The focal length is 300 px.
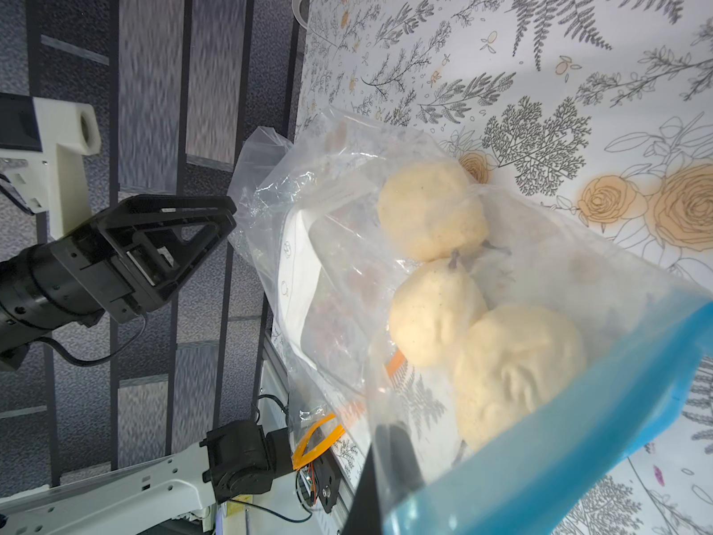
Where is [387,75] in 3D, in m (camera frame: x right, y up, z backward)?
(0.039, 0.214, -0.357)

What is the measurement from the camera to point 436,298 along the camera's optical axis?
179mm

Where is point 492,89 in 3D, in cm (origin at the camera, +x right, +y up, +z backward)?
(11.2, 13.5, -23.4)

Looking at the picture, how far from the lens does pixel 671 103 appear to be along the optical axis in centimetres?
14.2

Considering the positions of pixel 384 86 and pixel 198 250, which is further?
pixel 384 86

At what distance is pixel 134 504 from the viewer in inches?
14.78

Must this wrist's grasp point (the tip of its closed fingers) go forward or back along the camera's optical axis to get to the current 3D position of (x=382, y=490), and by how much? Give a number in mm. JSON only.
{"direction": "back", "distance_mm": 27}

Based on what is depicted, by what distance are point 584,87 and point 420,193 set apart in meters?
0.119

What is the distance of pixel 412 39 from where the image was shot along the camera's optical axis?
1.055 feet

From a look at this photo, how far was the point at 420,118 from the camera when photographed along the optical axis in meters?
0.307

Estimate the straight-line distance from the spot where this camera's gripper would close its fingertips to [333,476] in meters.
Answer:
0.395

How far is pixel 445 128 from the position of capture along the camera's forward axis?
277 mm

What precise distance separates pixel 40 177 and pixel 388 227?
24.2 centimetres

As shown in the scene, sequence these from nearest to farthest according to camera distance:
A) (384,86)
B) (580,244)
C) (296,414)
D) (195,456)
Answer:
(580,244), (384,86), (195,456), (296,414)

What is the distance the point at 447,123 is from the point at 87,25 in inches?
22.51

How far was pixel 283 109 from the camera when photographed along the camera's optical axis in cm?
64.9

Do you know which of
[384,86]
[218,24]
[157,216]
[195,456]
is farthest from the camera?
[218,24]

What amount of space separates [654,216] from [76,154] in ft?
1.226

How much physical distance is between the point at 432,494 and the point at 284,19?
0.753 meters

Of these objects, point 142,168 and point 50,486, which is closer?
point 142,168

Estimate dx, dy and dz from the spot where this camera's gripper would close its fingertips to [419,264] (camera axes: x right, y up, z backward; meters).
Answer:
(0.037, 0.053, -0.121)

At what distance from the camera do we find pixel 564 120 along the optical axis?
0.186 m

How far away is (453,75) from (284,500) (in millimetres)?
710

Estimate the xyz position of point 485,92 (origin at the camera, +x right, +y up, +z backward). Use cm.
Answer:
(10.8, 13.6, -24.0)

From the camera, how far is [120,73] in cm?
52.2

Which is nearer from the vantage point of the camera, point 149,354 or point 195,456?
point 195,456

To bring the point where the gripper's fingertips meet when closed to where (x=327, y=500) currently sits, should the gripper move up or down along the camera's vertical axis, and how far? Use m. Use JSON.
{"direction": "down", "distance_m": 0.256}
